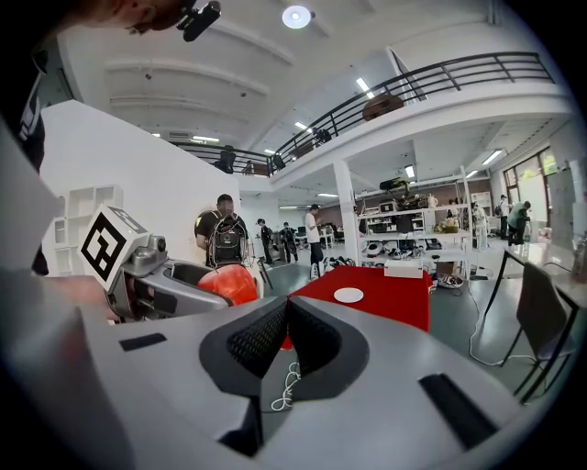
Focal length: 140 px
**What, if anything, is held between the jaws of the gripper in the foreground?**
Nothing.

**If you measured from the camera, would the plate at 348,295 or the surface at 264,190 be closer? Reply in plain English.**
It looks like the plate at 348,295 is nearer.

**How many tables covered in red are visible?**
One.

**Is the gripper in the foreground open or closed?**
The gripper appears to be closed or nearly closed, with its jaws meeting toward the tips.

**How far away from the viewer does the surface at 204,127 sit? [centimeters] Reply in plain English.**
Somewhere near 459 centimeters.

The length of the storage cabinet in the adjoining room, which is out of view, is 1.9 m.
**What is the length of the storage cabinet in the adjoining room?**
1.9 m.

